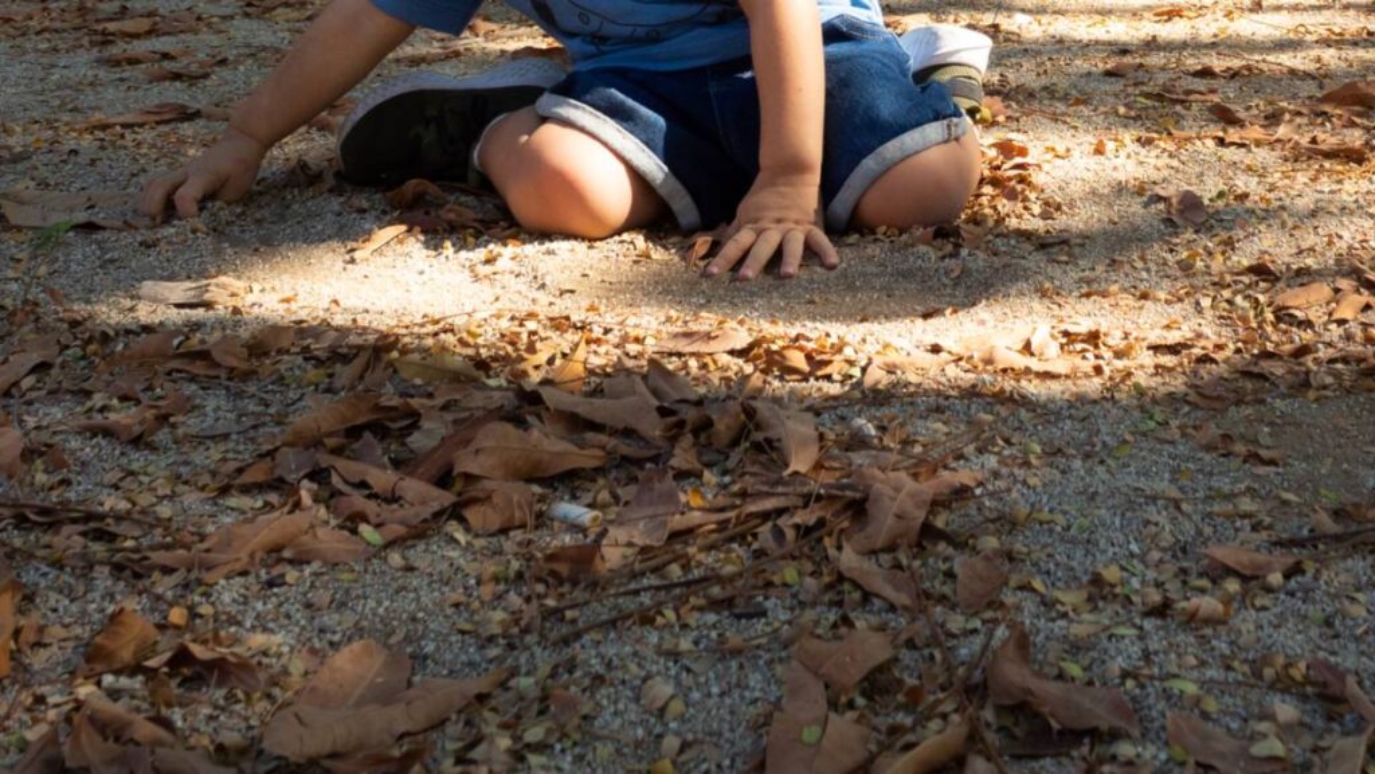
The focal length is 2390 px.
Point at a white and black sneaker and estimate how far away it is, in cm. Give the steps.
Pixel: (435, 121)
Opposite edges: (341, 163), (561, 69)
Apparent span = sqrt((561 - 341)^2 + (163 - 69)^2) = 239 px
Actual span: about 15.1 cm
Depth = focal length * actual span / apparent span = 2390 * 15.1 / 239 = 151.0 cm
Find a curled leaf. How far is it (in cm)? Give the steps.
Pixel: (1053, 692)
Opposite edges: (990, 663), (1139, 731)
Apparent span = sqrt((1139 - 990)^2 + (731 - 663)^2) = 164 px
Actual span: about 6.5 cm
Depth = focal length * actual span / apparent span = 2390 * 6.5 / 164 = 94.7 cm
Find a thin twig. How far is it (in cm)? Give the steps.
Pixel: (698, 589)
Opposite edges: (553, 644), (847, 522)
Apparent span = sqrt((847 - 553)^2 + (644 - 522)^2) = 318 px
Actual span: about 13.6 cm
Depth = focal length * actual span / apparent span = 2390 * 13.6 / 318 = 102.2 cm
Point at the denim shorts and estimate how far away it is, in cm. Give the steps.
Pixel: (725, 122)
Opposite edges: (543, 114), (960, 110)
Apparent span = sqrt((960 - 543)^2 + (114 - 110)^2) = 417 px
Actual span: about 25.0 cm
Depth = focal length * actual span / apparent span = 2390 * 25.0 / 417 = 143.3 cm
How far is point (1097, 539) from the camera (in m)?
1.043
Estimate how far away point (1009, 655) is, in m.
0.965
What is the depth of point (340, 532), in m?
1.064
